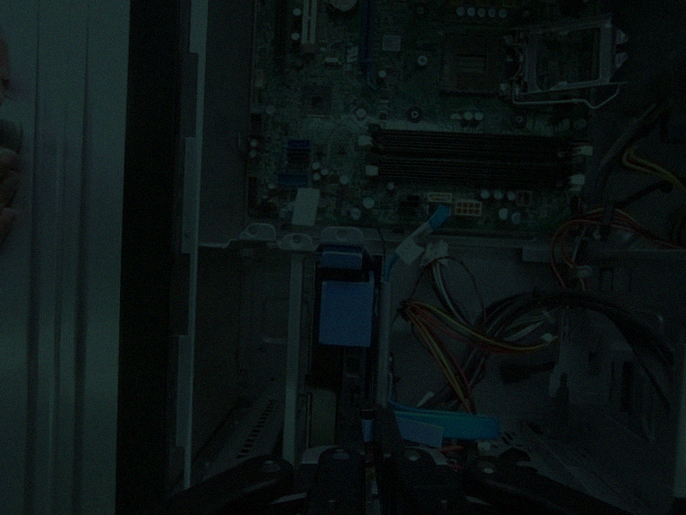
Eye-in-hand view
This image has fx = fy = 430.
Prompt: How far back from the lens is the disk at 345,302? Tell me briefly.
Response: The depth is 171 millimetres.

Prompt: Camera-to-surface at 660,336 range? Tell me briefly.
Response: 209 millimetres, roughly.

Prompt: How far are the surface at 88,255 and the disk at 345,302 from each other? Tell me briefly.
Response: I'd say 263 millimetres.

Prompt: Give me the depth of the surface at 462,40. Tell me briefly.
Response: Approximately 300 millimetres.

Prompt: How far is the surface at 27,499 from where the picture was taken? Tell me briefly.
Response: It's roughly 341 millimetres from the lens.

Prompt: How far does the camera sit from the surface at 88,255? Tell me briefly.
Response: It's about 335 millimetres away.

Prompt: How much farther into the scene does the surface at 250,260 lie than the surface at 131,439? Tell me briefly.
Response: 167 millimetres behind.

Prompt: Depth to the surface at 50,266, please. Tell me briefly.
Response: The surface at 50,266 sits about 336 millimetres away.

